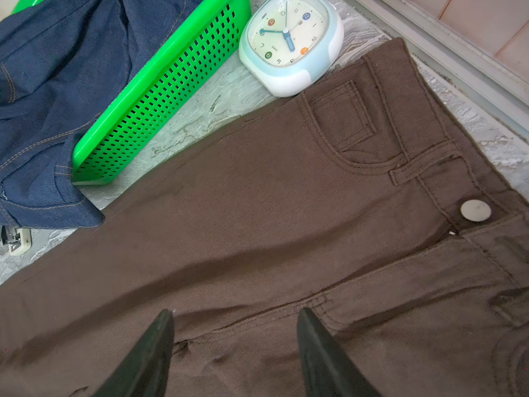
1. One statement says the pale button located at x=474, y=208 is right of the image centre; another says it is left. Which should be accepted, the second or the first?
the first
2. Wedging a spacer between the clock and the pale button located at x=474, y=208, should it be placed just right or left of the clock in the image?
right
